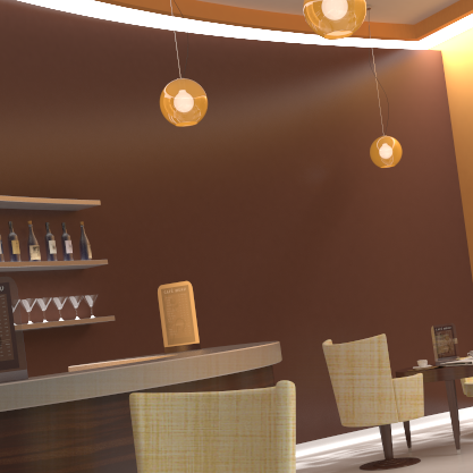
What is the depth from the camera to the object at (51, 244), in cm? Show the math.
Edge pixels: (48, 222), (51, 261)
Actual span across the line of sight: about 28.0 cm
Span in the image = sqrt((51 - 48)^2 + (261 - 222)^2) = 39 px
Focal length: about 1010 px
Distance = focal length * actual span / span in the image = 1010 * 28.0 / 39 = 725.1 cm
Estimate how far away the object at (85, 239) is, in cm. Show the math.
Edge pixels: (82, 222), (85, 260)
Actual span across the line of sight: about 28.1 cm
Span in the image = sqrt((85 - 82)^2 + (260 - 222)^2) = 38 px
Distance = focal length * actual span / span in the image = 1010 * 28.1 / 38 = 746.9 cm
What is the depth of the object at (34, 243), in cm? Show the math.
Edge pixels: (30, 220), (34, 261)
Actual span across the line of sight: about 29.0 cm
Span in the image = sqrt((34 - 30)^2 + (261 - 220)^2) = 41 px
Distance = focal length * actual span / span in the image = 1010 * 29.0 / 41 = 714.4 cm
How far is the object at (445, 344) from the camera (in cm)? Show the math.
Edge pixels: (442, 325), (447, 362)
Actual span across the line of sight: about 30.4 cm
Span in the image = sqrt((447 - 442)^2 + (362 - 325)^2) = 37 px
Distance = focal length * actual span / span in the image = 1010 * 30.4 / 37 = 829.8 cm
